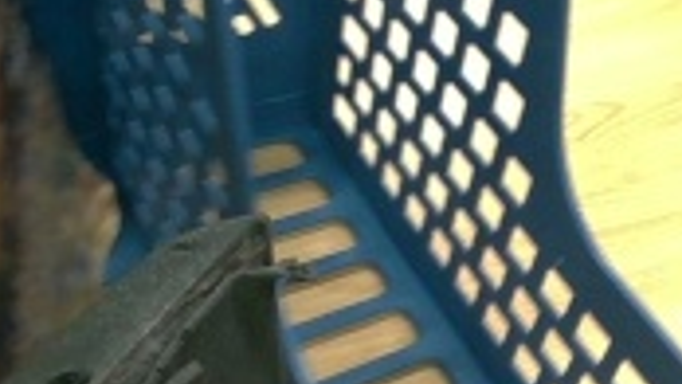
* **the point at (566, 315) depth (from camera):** 23.0 cm.
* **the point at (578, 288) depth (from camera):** 22.2 cm.
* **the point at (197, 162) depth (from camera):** 21.2 cm.
